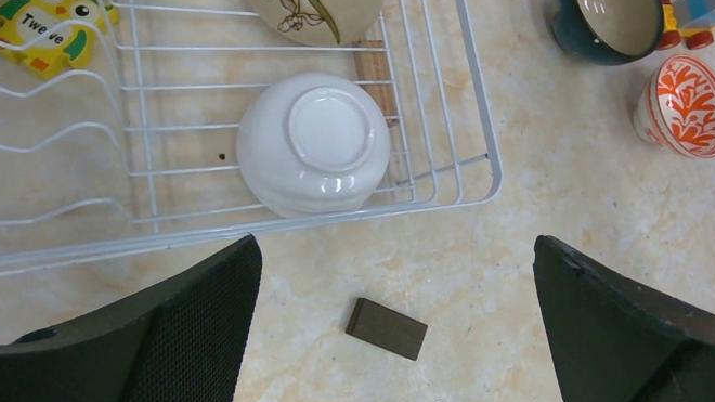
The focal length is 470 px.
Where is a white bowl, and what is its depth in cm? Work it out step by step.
Location: (311, 135)
Opposite edges: (238, 151), (387, 135)
Apparent size = sqrt((387 - 238)^2 + (151 - 135)^2) = 150 px
Real size: about 10.2 cm
Depth = focal length * real size / apparent size = 470 * 10.2 / 150 = 32.0 cm
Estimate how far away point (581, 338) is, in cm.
11.1
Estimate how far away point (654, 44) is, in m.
0.473
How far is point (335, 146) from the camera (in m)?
0.308
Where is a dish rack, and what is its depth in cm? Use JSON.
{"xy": [85, 170], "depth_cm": 31.6}
